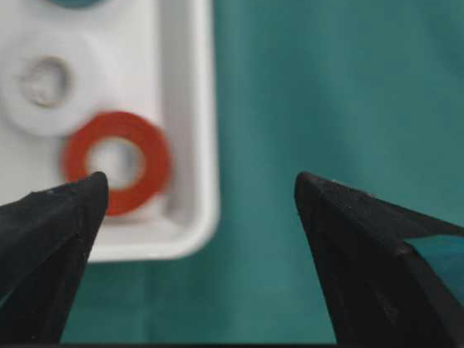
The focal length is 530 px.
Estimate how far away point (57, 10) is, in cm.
39.2
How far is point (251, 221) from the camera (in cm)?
37.1
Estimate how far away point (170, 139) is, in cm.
37.9
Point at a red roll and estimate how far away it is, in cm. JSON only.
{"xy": [125, 125], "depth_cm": 36.4}
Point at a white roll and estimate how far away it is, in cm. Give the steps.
Pixel: (51, 84)
Edges: (51, 31), (51, 135)
Apparent span = 135 − 31 = 104 px
True span ≈ 7.4 cm
Depth = focal length × true span ÷ apparent span = 530 × 7.4 ÷ 104 = 37.7 cm
